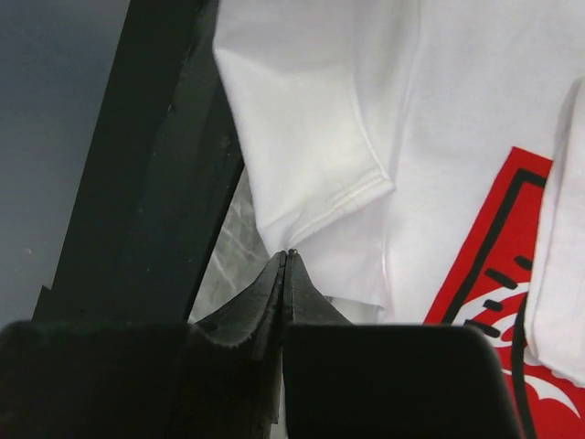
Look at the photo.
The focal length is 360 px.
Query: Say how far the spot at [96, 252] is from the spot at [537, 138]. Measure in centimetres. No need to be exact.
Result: Around 32 centimetres, point to point.
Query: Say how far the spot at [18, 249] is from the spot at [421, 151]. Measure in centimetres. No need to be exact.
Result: Around 33 centimetres, point to point.
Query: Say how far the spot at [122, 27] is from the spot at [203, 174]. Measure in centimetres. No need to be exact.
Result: Around 12 centimetres, point to point.
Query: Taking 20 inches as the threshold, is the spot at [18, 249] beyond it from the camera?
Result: no
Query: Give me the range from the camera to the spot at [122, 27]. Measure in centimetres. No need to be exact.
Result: That's 26 centimetres.
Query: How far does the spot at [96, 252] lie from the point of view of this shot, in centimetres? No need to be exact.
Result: The spot at [96, 252] sits about 28 centimetres away.
